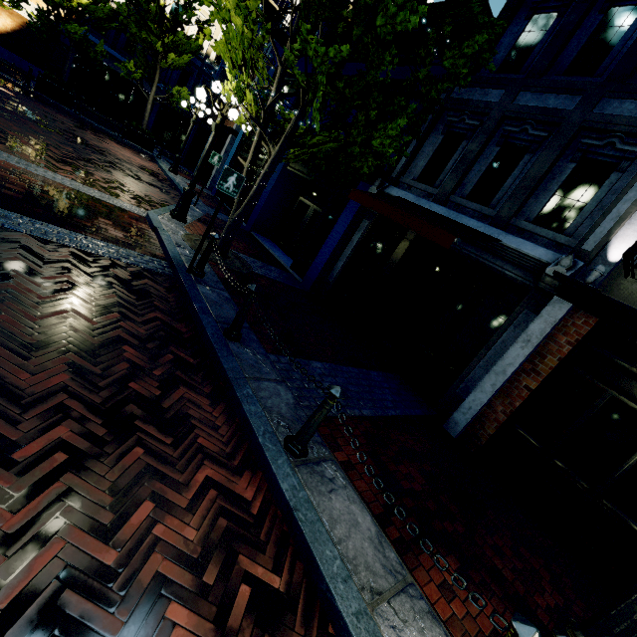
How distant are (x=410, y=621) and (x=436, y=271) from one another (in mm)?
7962

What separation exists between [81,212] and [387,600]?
23.9ft

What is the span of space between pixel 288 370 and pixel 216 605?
2.94 metres

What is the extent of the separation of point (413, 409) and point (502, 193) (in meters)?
4.95

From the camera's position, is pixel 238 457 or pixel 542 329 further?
pixel 542 329

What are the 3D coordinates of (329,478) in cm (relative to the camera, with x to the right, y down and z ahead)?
(12, 163, 325)

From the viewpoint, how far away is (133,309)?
4184 mm

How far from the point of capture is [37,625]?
1.52 m

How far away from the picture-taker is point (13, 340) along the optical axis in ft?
9.14

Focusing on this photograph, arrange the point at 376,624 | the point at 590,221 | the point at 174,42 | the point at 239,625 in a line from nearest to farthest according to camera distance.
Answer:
the point at 239,625
the point at 376,624
the point at 590,221
the point at 174,42

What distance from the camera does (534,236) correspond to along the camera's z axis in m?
6.24

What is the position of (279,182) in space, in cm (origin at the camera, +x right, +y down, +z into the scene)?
(-156, -539, 1263)

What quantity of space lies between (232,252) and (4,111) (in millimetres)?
7650

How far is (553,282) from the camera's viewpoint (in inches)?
214

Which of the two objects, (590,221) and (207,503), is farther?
(590,221)

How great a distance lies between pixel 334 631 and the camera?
2182mm

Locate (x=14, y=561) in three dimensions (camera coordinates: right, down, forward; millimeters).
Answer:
(-1581, 1265, 1656)

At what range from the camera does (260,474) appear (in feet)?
9.83

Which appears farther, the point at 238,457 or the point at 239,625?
the point at 238,457

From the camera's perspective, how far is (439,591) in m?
2.81

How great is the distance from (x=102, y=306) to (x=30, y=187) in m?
3.71

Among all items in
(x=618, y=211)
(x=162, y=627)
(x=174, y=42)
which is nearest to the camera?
(x=162, y=627)

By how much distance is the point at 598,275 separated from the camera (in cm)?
518
